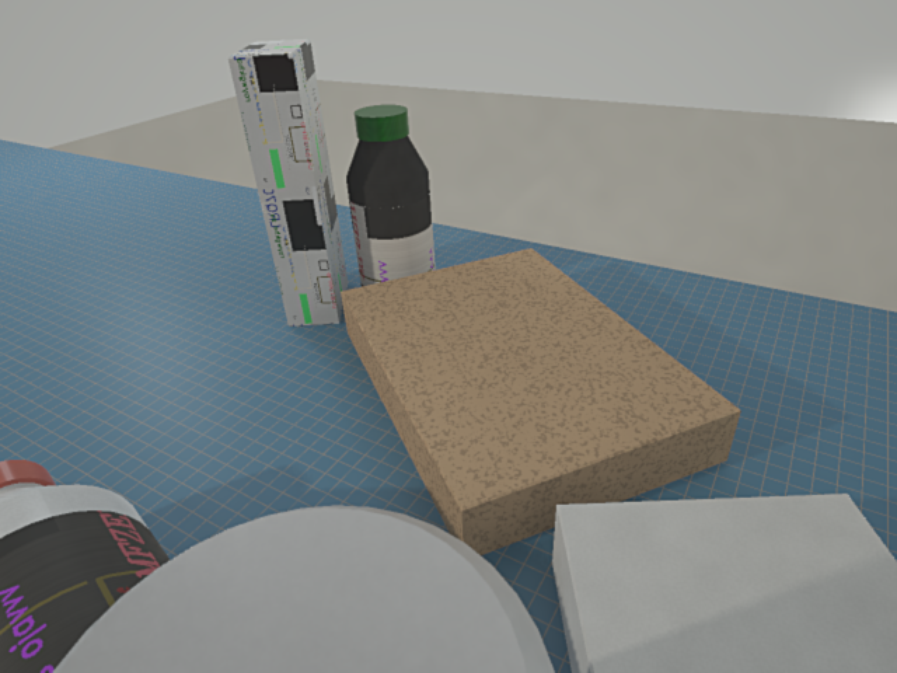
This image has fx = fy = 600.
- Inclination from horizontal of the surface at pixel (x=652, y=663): 0 degrees
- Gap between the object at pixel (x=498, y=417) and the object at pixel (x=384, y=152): 0.7 cm
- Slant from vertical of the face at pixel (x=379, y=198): 0 degrees
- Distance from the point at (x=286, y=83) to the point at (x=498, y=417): 19.3 cm
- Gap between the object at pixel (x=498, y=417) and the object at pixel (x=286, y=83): 1.4 cm
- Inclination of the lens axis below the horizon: 33 degrees
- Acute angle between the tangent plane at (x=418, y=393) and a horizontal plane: 0 degrees
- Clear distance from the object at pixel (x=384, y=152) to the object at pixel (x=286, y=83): 1.2 cm
